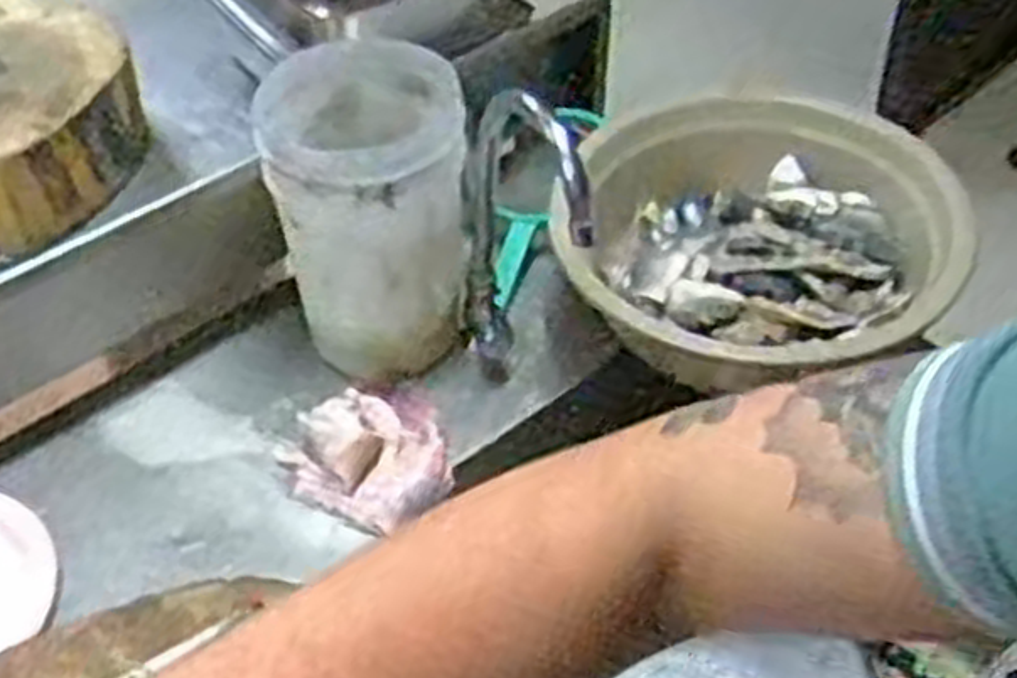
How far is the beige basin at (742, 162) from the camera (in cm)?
112.7
